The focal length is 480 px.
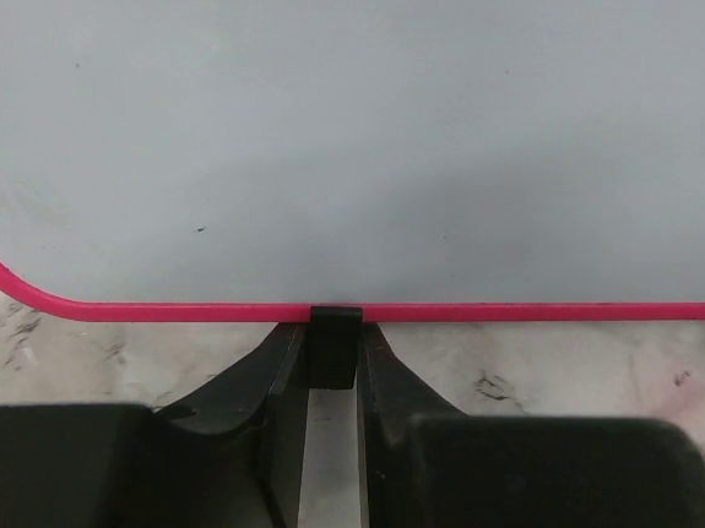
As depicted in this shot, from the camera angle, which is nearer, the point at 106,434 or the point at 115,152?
the point at 106,434

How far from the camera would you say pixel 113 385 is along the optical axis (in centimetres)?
14.9

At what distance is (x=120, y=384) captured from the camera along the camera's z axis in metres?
0.150

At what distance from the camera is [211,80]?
14.9 cm

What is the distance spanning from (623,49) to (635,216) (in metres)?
0.056

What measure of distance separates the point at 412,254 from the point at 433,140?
38mm

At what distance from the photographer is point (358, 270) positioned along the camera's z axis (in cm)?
15.6

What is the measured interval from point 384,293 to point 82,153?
10.3 centimetres

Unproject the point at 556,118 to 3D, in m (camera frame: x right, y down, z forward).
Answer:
(0.067, -0.048, 0.158)

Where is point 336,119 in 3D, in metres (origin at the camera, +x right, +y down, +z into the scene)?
(-0.005, -0.046, 0.154)

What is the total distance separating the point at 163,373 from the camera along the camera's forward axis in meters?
0.151

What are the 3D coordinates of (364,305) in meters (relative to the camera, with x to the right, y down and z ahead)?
(0.004, 0.013, 0.154)

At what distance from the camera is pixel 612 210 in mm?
161

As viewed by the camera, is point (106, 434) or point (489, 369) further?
point (489, 369)

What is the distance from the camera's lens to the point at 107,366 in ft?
0.489

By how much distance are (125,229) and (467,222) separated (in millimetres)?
109

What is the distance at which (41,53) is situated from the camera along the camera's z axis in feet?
0.475

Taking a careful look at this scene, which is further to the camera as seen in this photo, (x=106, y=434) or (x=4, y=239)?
(x=4, y=239)

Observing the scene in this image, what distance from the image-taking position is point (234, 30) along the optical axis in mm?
150

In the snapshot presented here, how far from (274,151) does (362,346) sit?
72 mm

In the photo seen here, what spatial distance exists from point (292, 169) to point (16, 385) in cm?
10.9
